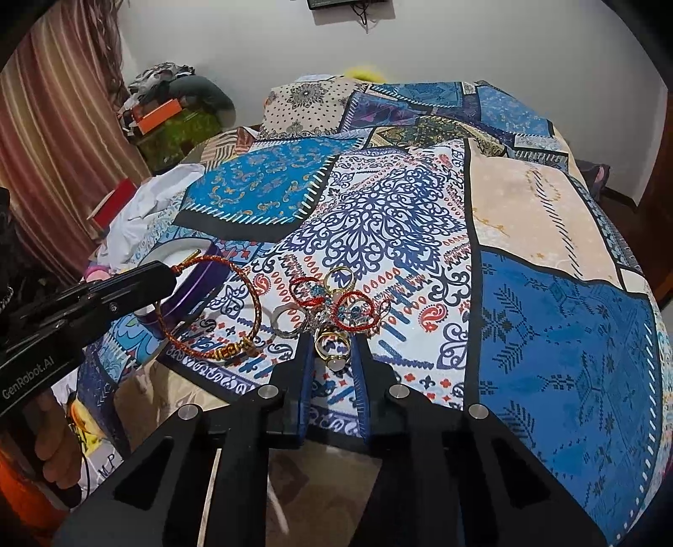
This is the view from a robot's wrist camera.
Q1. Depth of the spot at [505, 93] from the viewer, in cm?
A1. 47 centimeters

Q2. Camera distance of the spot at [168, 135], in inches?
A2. 46 inches

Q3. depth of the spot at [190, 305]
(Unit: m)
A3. 0.20 meters

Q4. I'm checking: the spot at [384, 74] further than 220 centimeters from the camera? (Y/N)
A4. N

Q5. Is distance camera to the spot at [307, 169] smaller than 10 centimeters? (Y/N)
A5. N

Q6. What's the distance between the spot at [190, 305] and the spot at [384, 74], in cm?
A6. 147 centimeters

